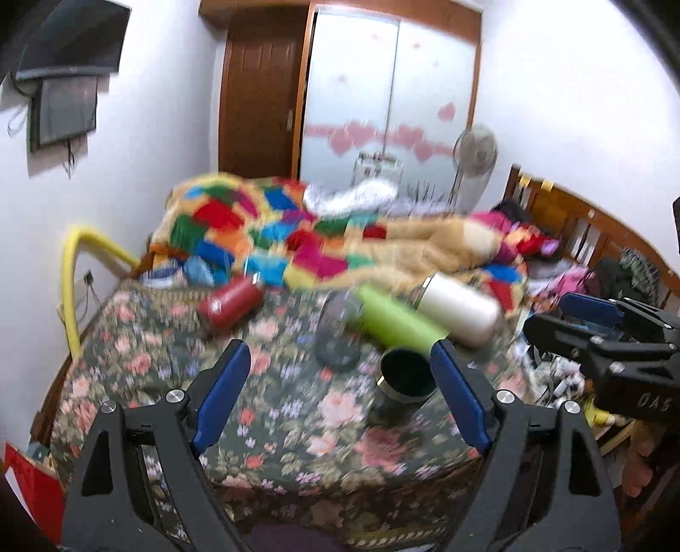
Operator: Say which is nearer to the lens: pixel column 464, row 314 or pixel column 381, row 54.
Robot: Looks like pixel column 464, row 314.
Operator: Say which is nearer to the lens: pixel column 312, row 72 or pixel column 532, row 198.
Robot: Looks like pixel column 532, row 198.
Operator: Say which is nearer to the lens: pixel column 467, row 384 or pixel column 447, row 85.
Robot: Looks like pixel column 467, row 384.
